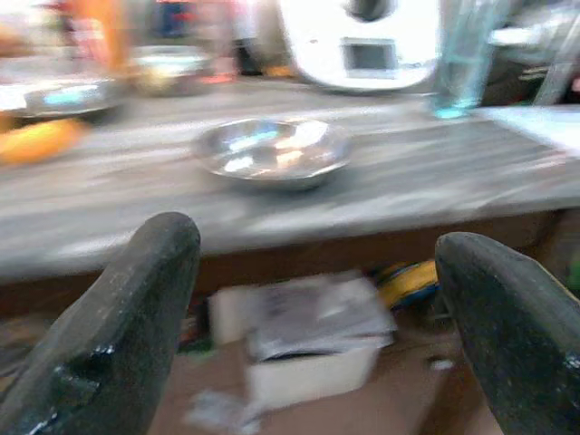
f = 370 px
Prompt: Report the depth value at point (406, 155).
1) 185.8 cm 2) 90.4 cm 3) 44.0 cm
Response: 3) 44.0 cm

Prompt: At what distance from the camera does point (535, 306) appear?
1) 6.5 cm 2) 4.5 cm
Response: 1) 6.5 cm

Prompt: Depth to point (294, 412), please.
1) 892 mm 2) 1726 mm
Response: 1) 892 mm

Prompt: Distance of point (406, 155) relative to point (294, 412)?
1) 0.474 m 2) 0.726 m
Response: 2) 0.726 m

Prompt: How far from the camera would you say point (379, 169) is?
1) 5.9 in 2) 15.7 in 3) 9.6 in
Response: 2) 15.7 in

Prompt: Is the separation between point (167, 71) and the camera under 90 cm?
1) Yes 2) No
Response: 1) Yes

